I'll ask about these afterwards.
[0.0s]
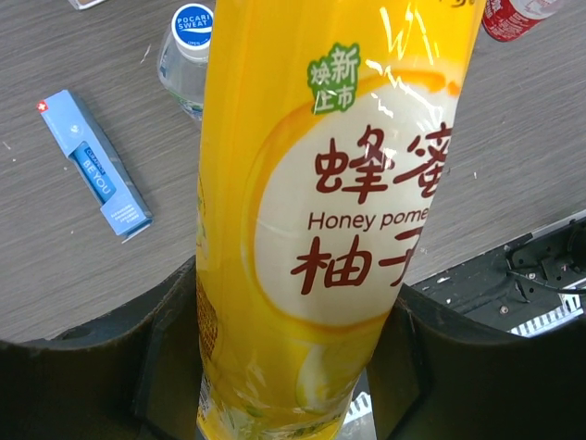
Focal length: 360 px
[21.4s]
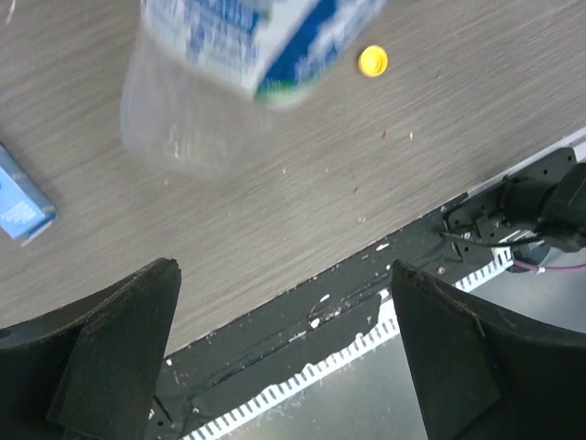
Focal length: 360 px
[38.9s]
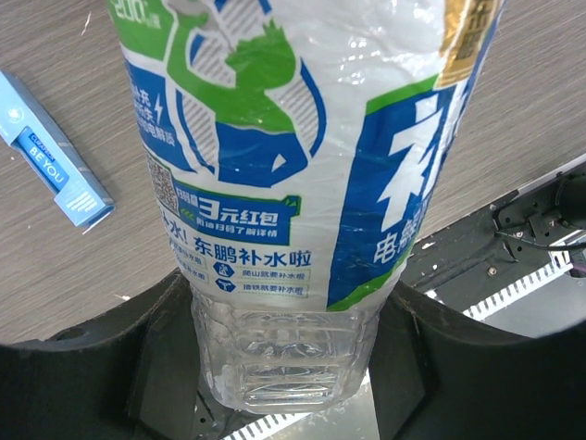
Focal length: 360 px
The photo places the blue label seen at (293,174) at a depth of 6.2cm.
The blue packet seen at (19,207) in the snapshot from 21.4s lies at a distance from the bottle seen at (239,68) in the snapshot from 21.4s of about 31.3cm.
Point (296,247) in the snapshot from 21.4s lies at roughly 42.5cm from the camera.
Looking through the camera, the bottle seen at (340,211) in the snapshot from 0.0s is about 6.7cm away.
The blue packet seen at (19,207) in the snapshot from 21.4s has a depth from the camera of 33.1cm.
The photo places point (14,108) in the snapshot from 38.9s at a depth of 34.2cm.
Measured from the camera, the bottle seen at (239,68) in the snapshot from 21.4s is 12.5cm away.
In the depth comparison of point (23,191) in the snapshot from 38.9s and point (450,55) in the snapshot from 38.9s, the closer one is point (450,55) in the snapshot from 38.9s.
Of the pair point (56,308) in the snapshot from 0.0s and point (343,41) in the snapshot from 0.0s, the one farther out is point (56,308) in the snapshot from 0.0s.
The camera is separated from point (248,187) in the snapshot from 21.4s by 40.2cm.
